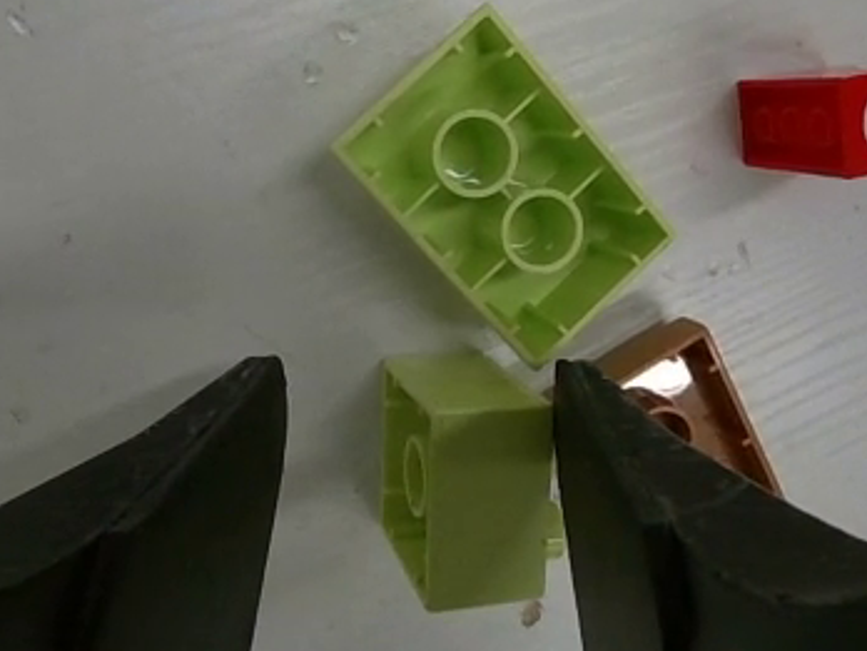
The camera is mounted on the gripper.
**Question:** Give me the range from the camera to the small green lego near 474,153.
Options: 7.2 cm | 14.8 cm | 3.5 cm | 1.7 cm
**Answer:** 14.8 cm

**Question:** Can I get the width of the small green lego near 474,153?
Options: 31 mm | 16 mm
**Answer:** 31 mm

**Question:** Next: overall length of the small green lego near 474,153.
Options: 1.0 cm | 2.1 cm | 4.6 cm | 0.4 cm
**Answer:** 4.6 cm

